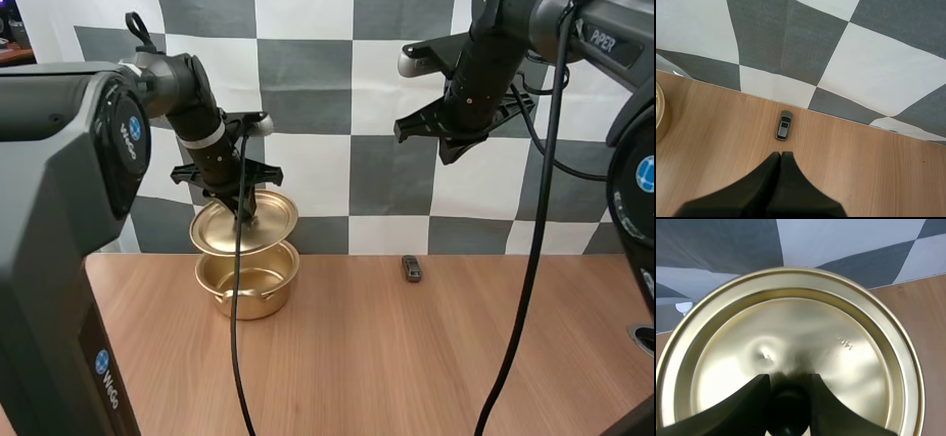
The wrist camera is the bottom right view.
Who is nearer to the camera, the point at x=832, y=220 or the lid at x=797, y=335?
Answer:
The lid at x=797, y=335.
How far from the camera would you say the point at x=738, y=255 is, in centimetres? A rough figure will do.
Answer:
About 19 cm.
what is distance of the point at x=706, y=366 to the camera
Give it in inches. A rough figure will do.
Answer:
About 6 in.
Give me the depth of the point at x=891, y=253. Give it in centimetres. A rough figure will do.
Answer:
About 24 cm.
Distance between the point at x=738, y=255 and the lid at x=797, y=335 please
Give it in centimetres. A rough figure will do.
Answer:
About 10 cm.
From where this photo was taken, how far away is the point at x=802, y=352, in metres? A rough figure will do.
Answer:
About 0.15 m.
